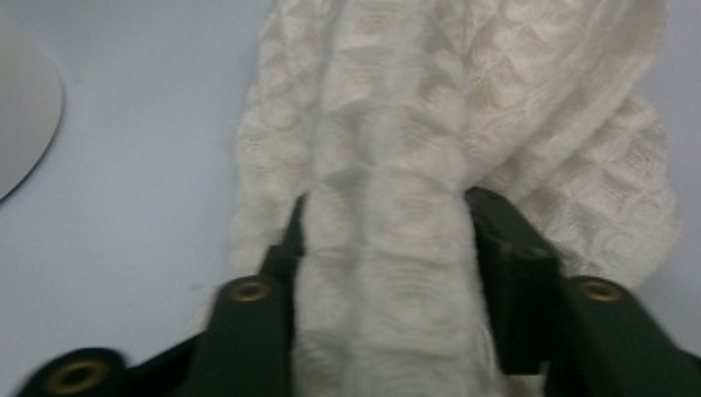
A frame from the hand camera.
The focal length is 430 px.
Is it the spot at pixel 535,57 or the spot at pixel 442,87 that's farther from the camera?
The spot at pixel 535,57

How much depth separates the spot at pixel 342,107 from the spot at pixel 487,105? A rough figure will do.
About 29 millimetres

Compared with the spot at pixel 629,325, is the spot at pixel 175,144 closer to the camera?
No

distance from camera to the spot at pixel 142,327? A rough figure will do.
About 140 millimetres

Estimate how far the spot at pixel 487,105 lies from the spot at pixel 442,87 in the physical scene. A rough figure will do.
About 36 millimetres

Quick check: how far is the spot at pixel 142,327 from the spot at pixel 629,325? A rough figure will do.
About 136 millimetres

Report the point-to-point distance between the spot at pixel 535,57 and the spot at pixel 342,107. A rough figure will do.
About 68 millimetres

